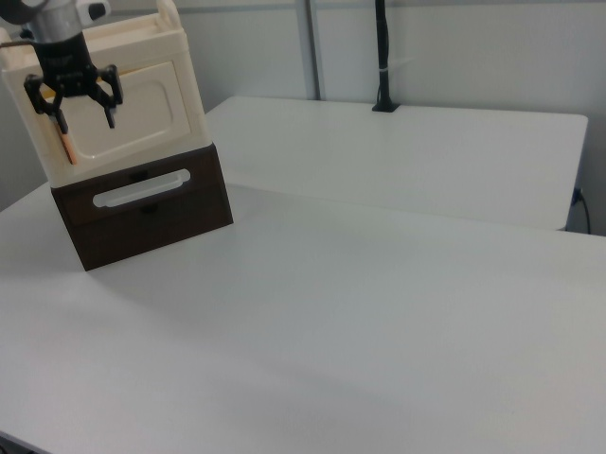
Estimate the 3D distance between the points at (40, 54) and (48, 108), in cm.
10.6
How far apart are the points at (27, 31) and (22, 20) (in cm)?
9.4
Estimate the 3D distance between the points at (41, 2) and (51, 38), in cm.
9.0
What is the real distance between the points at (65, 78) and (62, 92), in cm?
2.3
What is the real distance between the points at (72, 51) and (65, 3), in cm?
7.2
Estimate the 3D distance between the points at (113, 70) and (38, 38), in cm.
12.3
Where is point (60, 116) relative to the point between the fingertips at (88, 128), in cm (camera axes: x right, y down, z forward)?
-3.5, -1.3, -3.3
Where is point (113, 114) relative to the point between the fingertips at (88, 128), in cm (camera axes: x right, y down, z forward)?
4.8, -2.0, -1.6
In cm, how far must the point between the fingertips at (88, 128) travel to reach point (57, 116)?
5.4
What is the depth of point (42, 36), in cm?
82.7
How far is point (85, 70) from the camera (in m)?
0.905
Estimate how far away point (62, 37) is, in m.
0.836
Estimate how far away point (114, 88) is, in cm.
93.3
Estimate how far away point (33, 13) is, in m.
0.746
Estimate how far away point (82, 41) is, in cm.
87.9
